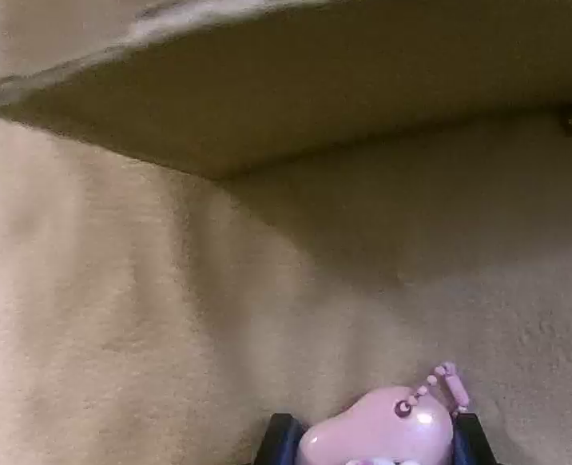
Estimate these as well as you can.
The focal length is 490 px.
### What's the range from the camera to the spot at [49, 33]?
~15.5 centimetres.

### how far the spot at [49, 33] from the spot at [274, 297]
~12.8 centimetres.

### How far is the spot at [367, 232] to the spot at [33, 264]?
~10.0 centimetres.

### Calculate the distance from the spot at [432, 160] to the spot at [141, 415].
~10.2 centimetres.

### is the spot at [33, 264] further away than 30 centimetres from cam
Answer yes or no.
No.

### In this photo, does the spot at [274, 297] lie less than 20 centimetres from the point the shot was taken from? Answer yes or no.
Yes.

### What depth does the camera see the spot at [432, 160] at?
~12.3 centimetres.

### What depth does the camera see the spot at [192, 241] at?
~12.8 centimetres.

